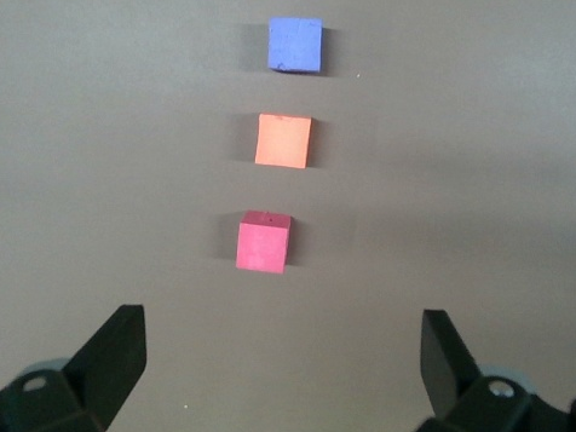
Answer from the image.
What is the full left/right, up/down, forward/back move of the jaws toward the orange block? Measure in m.

left by 0.026, up by 0.056, forward by 0.403

Sideways distance, fingertips to the pinkish-red cube seen at x=263, y=241? Measure in m.

left by 0.053

How far the fingers are from the purple-blue cube seen at x=294, y=38? Measure in m.

0.427

How far is the pinkish-red cube seen at x=263, y=241 beyond where the jaws currently end, along the gripper axis? Measure in m.

0.411

